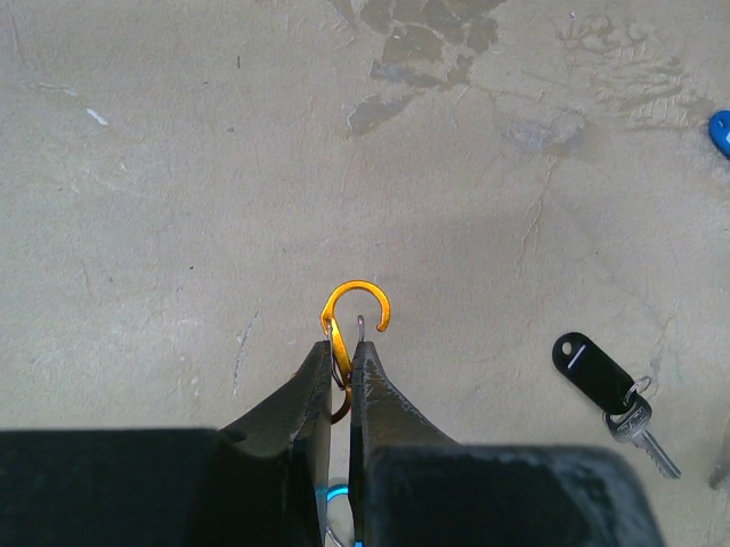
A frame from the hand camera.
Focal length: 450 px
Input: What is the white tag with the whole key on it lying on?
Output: That tag is black, not white.
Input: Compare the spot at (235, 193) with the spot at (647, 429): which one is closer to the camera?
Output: Going with the spot at (235, 193).
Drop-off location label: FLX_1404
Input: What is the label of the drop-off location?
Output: The drop-off location label is FLX_1404.
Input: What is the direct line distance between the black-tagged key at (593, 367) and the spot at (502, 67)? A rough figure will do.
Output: Just about 153 mm.
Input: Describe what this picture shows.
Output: A dark two-fingered gripper is at an orange metal clip above a worn, greyish-beige surface, with a black-tagged key to the right and part of a blue object at the right edge.
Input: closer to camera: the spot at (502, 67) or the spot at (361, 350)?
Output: The spot at (361, 350) is closer to the camera.
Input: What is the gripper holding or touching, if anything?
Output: An orange S-shaped metal clip.
